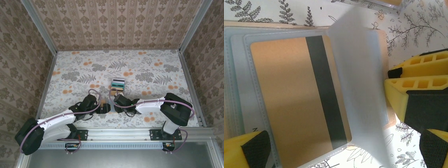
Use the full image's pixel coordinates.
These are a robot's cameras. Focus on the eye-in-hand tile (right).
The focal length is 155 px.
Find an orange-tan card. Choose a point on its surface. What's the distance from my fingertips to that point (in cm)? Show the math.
Where the fingertips would meet: at (344, 137), depth ~ 9.4 cm
Orange-tan card: at (281, 104), depth ~ 10.1 cm
Ahead = object depth - fingertip depth = 10.1 - 9.4 = 0.7 cm
Right of the fingertips ~ -4.1 cm
Down from the fingertips ~ -1.8 cm
Total distance = sqrt(ahead**2 + right**2 + down**2) = sqrt(0.7**2 + (-4.1)**2 + (-1.8)**2) = 4.5 cm
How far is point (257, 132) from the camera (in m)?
0.088
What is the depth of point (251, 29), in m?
0.103
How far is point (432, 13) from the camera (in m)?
0.238
